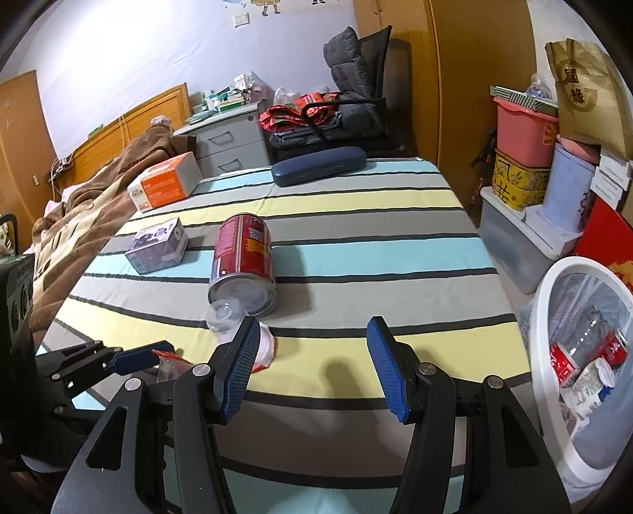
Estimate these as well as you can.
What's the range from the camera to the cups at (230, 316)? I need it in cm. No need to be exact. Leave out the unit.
14
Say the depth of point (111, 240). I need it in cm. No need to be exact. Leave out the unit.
35
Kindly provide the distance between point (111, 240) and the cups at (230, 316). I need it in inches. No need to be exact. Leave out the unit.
16
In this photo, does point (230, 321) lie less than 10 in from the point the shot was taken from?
yep
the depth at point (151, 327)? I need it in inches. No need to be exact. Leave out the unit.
8
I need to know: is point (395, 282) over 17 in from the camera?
nope
